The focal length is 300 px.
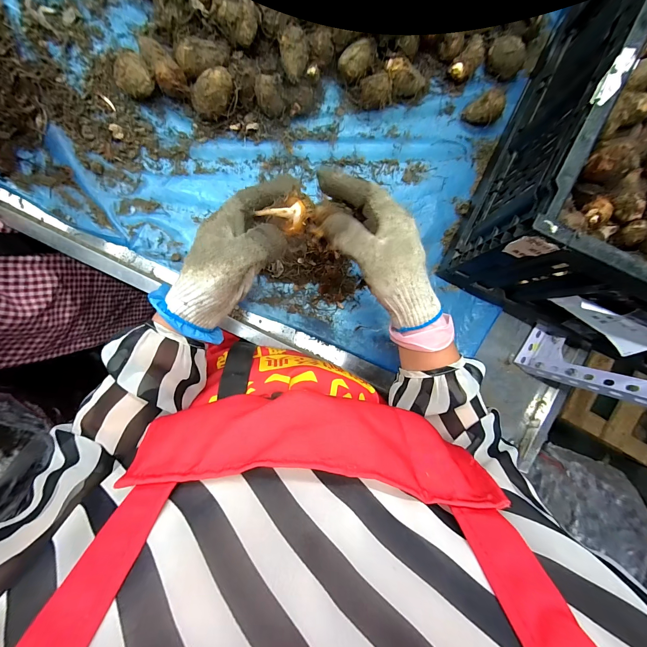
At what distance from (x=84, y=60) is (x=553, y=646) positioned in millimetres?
694

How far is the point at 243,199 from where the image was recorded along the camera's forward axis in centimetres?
27.8

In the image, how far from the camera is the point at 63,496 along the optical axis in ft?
0.688

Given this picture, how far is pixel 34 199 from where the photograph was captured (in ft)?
1.297

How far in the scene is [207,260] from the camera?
26.9 centimetres

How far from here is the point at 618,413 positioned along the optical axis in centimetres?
124.5

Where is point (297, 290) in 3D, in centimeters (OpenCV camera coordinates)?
(-3.8, -4.9, 44.1)

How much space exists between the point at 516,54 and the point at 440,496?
22.70 inches

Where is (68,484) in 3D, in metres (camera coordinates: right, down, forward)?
(-0.188, 0.119, 0.220)

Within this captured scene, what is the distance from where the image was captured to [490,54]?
1.443 ft

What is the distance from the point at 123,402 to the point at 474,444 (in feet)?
1.091

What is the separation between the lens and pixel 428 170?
0.461 m

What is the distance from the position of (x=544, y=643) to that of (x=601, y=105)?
0.366m

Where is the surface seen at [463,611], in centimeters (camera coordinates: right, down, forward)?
(6.6, 13.7, 14.1)

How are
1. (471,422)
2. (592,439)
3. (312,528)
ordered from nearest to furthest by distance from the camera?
(312,528), (471,422), (592,439)

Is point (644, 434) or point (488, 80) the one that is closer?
point (488, 80)

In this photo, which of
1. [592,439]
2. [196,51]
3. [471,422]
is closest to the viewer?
[471,422]

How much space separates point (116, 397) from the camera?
27.5cm

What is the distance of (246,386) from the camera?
319mm

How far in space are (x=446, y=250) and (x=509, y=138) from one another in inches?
6.94

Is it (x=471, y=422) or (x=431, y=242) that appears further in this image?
(x=431, y=242)

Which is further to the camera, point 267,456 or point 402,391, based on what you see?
point 402,391

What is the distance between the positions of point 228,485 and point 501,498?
171mm
